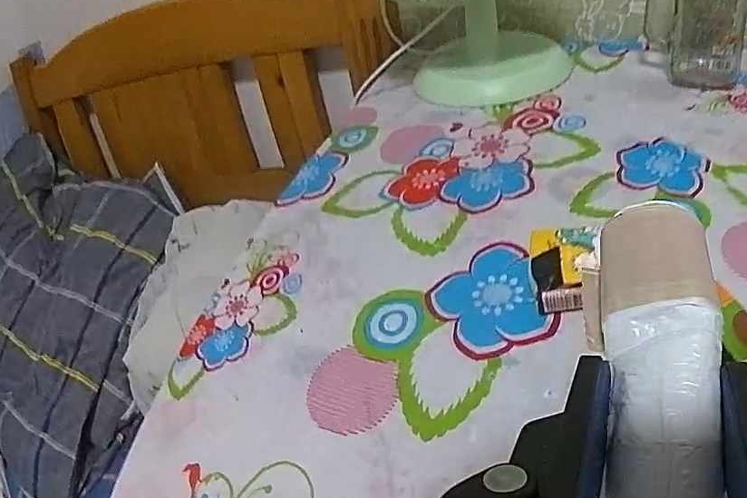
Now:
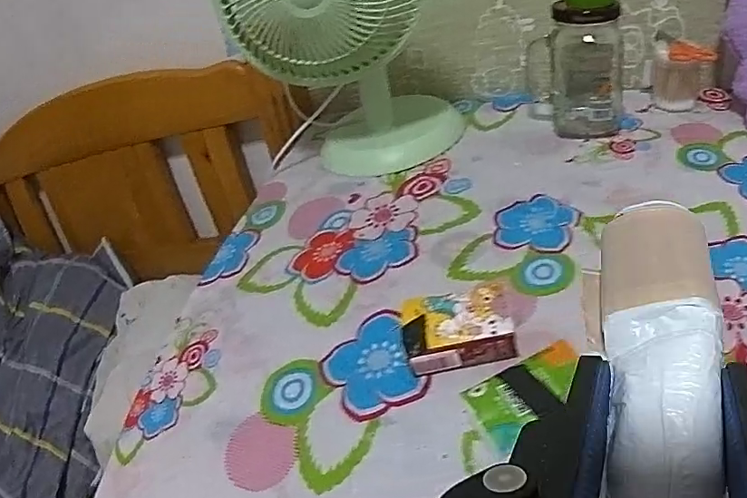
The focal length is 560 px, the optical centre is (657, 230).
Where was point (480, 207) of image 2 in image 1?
[600, 145]
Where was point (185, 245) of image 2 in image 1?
[245, 174]
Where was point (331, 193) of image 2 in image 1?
[429, 121]
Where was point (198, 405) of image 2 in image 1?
[273, 334]
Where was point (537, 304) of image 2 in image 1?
hidden
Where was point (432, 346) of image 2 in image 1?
[568, 280]
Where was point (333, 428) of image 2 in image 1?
[443, 366]
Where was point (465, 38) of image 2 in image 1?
out of view
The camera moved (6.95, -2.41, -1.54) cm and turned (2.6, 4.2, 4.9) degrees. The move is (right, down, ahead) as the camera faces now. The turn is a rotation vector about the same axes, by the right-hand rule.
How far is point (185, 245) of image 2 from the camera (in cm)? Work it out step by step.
In image 1: (245, 174)
Lens distortion: too large to triangulate
Estimated depth ~ 68.4 cm
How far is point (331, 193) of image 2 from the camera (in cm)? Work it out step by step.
In image 1: (429, 121)
Lens distortion: too large to triangulate
Estimated depth ~ 49.3 cm
